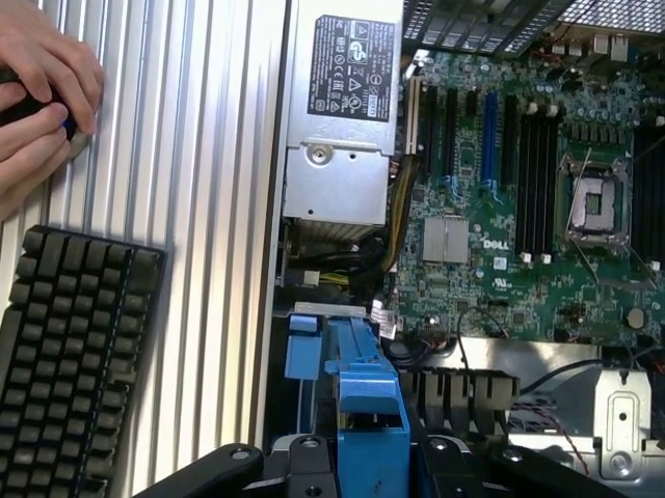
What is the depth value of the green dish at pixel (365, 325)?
Not found
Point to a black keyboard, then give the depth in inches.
(73, 353), 13.9 inches
